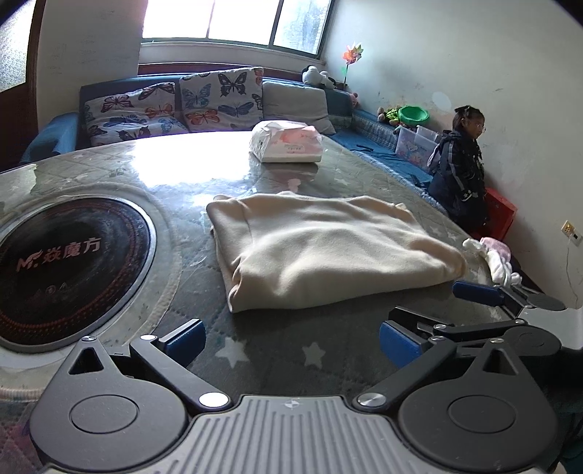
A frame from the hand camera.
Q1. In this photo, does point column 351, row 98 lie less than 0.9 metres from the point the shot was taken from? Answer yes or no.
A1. no

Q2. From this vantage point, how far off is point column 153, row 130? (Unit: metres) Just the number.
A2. 1.27

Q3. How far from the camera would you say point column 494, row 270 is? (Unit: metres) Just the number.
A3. 0.32

